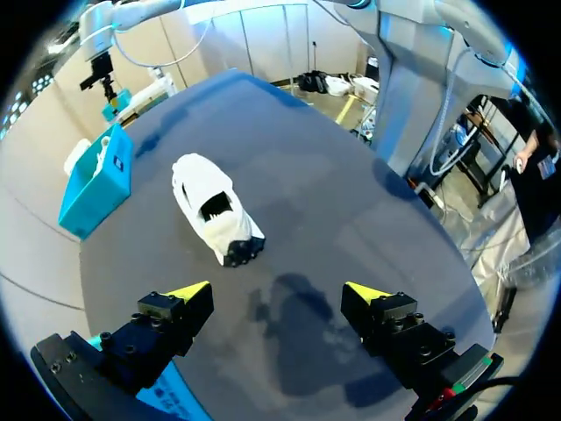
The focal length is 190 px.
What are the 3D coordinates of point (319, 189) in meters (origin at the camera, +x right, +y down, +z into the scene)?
(0.085, -0.054, 0.378)

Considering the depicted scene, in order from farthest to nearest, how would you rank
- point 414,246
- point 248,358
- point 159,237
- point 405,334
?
point 159,237
point 414,246
point 248,358
point 405,334

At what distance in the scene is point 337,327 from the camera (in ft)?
0.83

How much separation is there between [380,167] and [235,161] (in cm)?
35.9

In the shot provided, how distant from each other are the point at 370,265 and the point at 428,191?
0.89m

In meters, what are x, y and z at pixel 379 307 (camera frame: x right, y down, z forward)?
(0.045, 0.041, 0.067)

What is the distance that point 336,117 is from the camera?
171.4 centimetres

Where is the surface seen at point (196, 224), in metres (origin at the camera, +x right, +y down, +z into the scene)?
(-0.127, 0.016, 0.269)

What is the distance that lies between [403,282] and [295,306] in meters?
0.21

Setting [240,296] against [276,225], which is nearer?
[240,296]

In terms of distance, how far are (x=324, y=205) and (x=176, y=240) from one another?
1.043 feet

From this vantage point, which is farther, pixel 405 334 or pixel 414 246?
pixel 414 246

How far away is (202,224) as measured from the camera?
0.28 meters

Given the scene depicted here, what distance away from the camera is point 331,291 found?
28.4cm

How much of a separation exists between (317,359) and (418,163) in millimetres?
828

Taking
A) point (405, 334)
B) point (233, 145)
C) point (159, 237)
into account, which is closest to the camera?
point (405, 334)

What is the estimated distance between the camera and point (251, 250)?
30.2 cm

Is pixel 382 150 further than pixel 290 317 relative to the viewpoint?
Yes

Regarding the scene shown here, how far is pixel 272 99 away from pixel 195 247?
1.808 feet

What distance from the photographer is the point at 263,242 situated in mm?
327

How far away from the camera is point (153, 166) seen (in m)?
0.48

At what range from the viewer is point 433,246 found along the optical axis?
0.954 ft

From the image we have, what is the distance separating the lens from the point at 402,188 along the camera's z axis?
1.187ft
